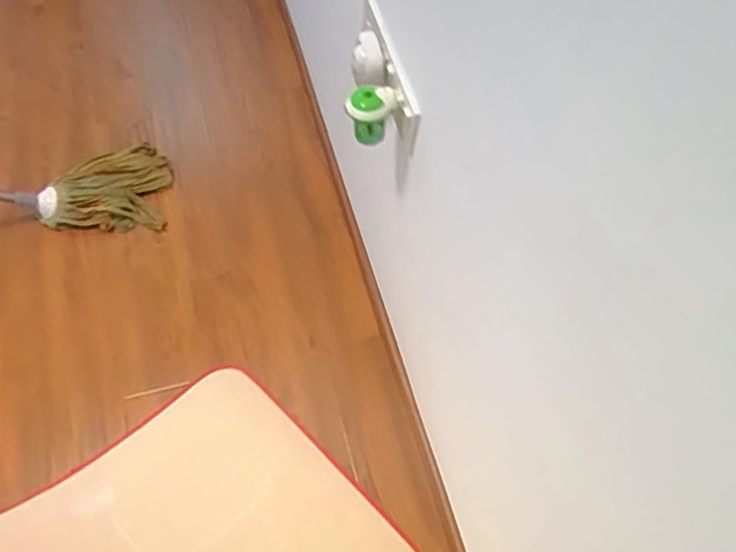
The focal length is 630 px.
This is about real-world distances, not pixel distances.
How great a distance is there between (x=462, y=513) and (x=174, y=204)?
3.139 ft

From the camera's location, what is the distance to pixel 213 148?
157.2 centimetres

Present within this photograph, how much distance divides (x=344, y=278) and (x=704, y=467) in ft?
2.718

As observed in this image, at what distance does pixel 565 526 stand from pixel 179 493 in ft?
2.472

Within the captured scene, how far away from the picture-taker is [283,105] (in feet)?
5.502

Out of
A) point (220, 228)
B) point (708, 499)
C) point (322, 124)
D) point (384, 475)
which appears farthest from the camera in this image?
point (322, 124)

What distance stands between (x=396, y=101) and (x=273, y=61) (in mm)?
991

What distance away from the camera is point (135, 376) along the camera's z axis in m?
1.379

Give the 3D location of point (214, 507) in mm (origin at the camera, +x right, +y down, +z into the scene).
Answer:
(-288, 435, 1184)

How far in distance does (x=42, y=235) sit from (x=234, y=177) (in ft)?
1.493

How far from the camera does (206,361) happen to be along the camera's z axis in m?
1.399

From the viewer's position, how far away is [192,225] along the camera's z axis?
1.509 meters

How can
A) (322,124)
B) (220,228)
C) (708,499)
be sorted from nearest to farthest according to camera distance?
(708,499) < (220,228) < (322,124)

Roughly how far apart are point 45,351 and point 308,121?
0.840 m

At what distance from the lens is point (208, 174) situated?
1.543 metres

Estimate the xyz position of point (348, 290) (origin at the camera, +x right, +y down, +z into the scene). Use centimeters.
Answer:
(-4.6, 3.3, 148.0)

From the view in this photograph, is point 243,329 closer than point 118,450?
No

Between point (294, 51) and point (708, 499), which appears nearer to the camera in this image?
point (708, 499)

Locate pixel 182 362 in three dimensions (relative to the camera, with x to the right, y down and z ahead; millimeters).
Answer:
(-407, 190, 1389)

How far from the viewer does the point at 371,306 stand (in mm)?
1464

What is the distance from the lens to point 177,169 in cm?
152.1

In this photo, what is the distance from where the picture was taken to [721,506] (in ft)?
3.760

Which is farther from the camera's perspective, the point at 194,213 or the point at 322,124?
the point at 322,124
